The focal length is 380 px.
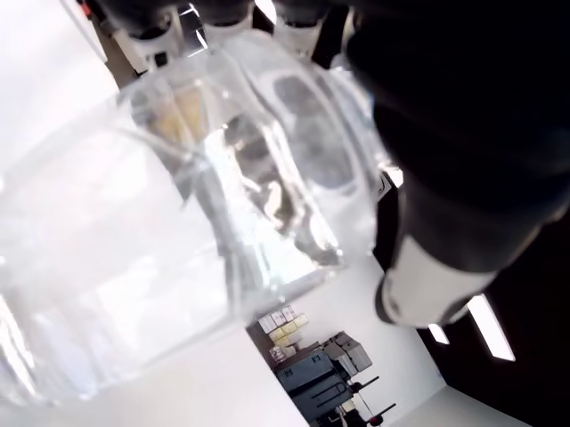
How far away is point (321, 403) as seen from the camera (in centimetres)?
396.9

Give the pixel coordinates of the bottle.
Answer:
(178, 222)

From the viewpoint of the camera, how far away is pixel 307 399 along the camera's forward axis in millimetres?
3967

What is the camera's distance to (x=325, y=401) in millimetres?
3979

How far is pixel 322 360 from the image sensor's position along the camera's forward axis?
4148 millimetres
